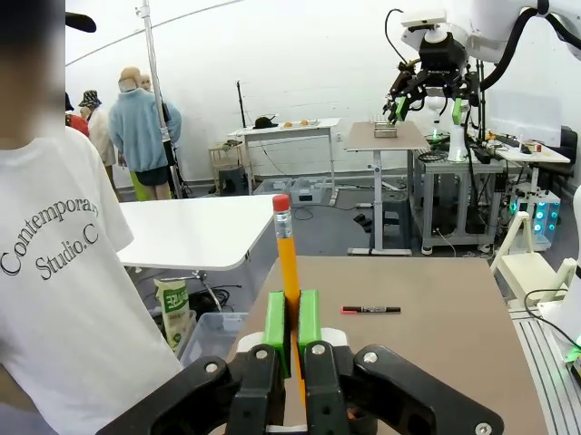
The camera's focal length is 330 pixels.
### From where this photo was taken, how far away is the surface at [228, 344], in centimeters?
187.1

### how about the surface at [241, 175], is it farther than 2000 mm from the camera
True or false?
True.

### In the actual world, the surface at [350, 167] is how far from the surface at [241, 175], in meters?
1.480

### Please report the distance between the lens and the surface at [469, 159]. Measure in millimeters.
2053

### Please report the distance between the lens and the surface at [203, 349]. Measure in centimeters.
179.9

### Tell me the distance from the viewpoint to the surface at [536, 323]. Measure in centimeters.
71.3

